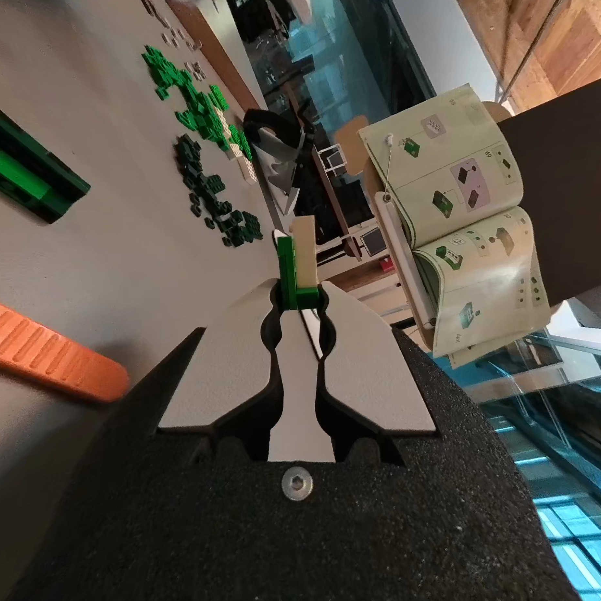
What's the depth to the surface at (519,300) (cm)? 39.4
Estimate how far from the lens the surface at (183,33) is. (in cm) 35.0
Estimate the extra distance from the camera to the surface at (182,185) compared with the surface at (379,499). (in cm) 16.3
